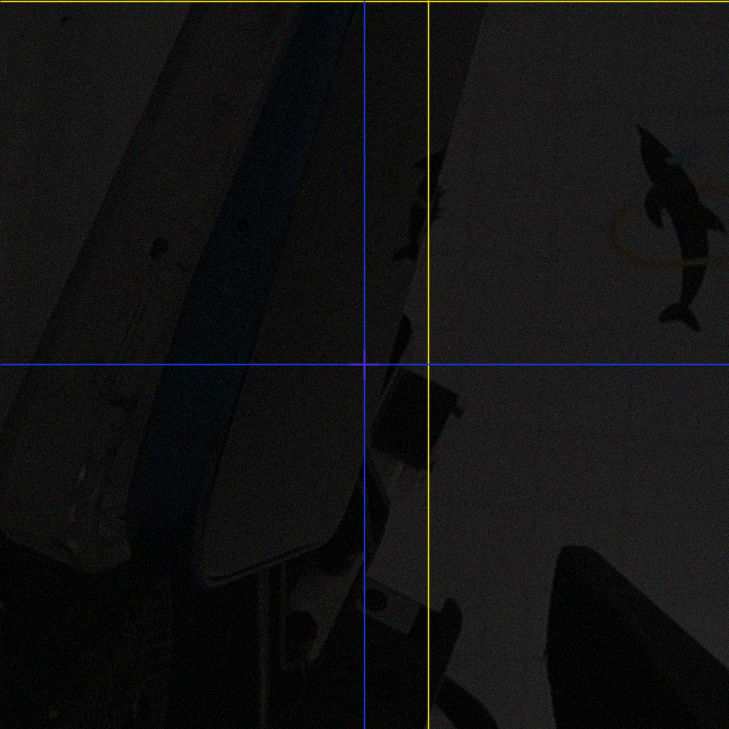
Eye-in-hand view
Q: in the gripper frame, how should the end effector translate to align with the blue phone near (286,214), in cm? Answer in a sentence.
Adjust 0.7 cm left and 4.3 cm up.
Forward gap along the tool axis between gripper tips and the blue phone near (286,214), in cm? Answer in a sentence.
It's 0.7 cm.
